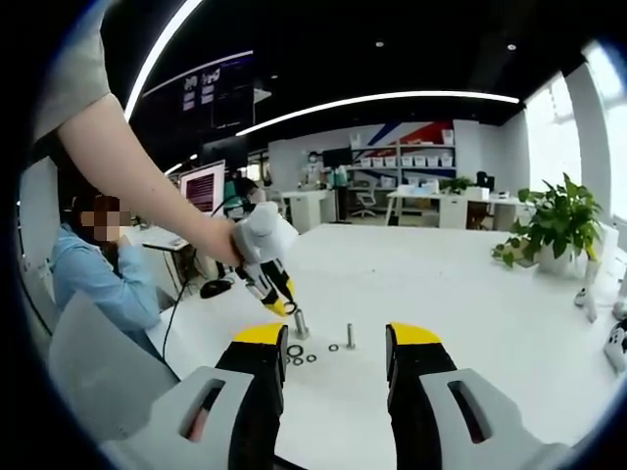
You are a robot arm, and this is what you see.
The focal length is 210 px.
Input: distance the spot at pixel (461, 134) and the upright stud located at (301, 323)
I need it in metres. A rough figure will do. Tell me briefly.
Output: 5.95 m
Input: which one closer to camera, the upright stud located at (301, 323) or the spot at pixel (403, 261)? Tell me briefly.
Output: The nearer one is the upright stud located at (301, 323).
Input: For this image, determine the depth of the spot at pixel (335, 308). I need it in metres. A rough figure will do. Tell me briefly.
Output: Estimated at 0.49 m.
